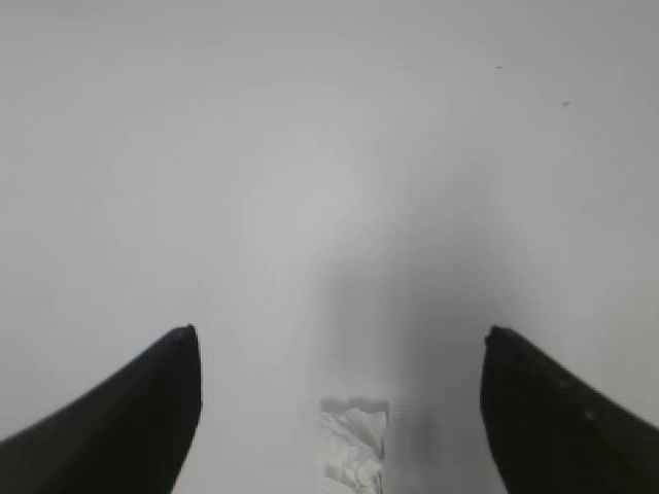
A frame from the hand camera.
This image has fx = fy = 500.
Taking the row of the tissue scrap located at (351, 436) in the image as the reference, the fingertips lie above it.
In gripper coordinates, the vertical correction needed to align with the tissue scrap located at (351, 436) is 16.9cm down.
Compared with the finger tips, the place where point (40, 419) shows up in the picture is lower.
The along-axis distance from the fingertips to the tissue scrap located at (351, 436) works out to 16.4cm.
